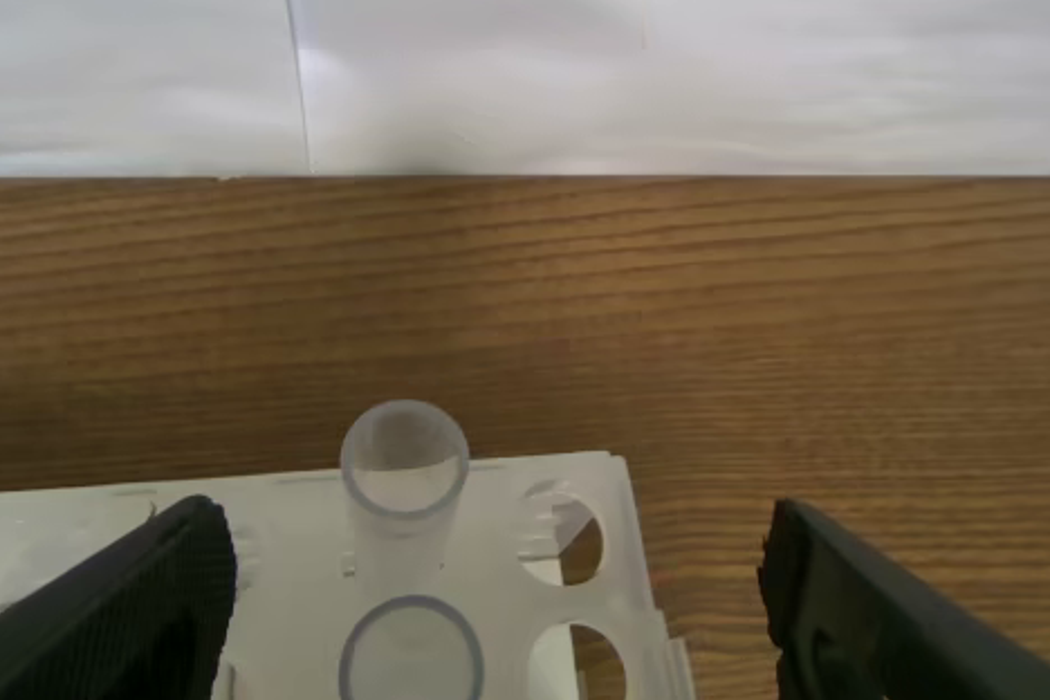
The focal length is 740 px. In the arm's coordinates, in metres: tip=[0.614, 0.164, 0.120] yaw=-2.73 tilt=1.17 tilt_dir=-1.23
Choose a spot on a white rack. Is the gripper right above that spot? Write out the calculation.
White rack: pixel (286, 546)
Where the gripper would land: (480, 591)
Error right in the image ≈ -0.035 m
Error up in the image ≈ 0.005 m
Image right, in the arm's axes = (cos(yaw), sin(yaw)) = (cos(-2.73), sin(-2.73)) = (-0.916, -0.400)
Image up, in the arm's axes = (-sin(yaw), cos(yaw)) = (0.400, -0.916)
Move = error right × image right + error up × image up = -0.035 × (-0.916, -0.400) + 0.005 × (0.400, -0.916) = (0.034, 0.009) m
New position = tip + move = (0.614, 0.164) + (0.034, 0.009) = (0.648, 0.173) m
Distance to move = √(0.034² + 0.009²) = 0.035 m
Lined up (within 0.02 m)? 0.035 ≥ 0.02, so no
